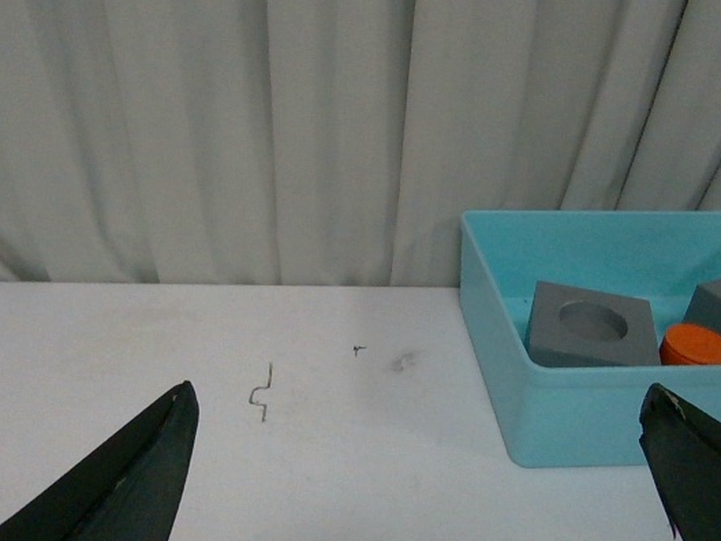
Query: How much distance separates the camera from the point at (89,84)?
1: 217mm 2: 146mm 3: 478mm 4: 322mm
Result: 3
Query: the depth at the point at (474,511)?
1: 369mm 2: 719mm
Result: 1
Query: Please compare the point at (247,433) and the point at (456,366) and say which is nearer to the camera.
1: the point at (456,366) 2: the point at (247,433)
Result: 2
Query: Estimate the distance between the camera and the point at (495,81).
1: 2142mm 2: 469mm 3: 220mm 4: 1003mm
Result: 2
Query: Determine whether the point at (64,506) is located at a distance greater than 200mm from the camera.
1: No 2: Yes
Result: 1
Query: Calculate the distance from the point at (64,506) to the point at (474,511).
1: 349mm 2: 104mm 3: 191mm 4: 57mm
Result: 1
